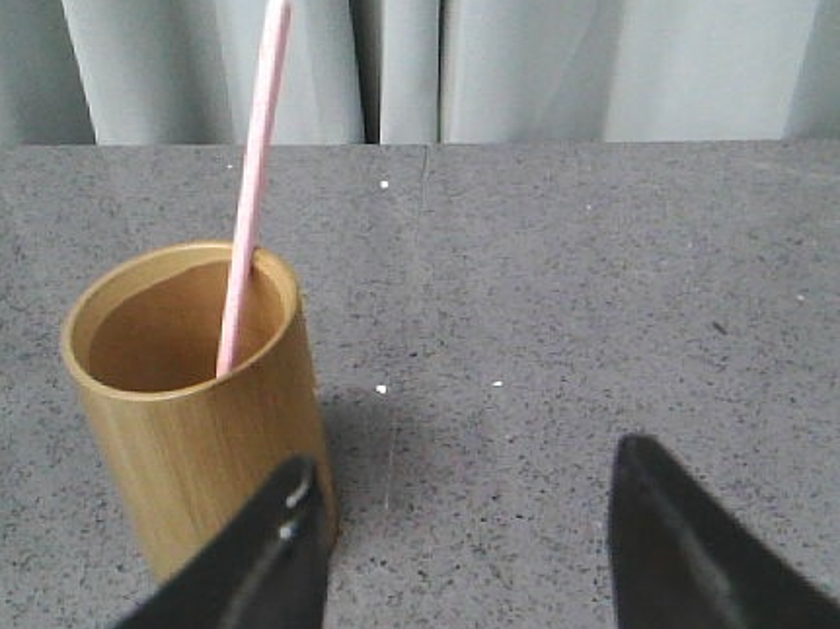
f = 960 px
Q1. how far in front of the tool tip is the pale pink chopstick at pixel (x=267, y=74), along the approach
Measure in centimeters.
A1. 24.7 centimeters along the approach axis.

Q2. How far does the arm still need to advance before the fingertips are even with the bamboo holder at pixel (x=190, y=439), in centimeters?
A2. It's 17.1 centimeters.

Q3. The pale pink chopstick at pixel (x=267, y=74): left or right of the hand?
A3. Left, I think.

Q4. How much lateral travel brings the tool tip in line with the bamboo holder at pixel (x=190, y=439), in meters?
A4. Looks like 0.091 meters left.

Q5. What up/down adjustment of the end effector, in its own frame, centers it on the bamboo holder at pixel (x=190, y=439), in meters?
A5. Go 0.093 meters down.

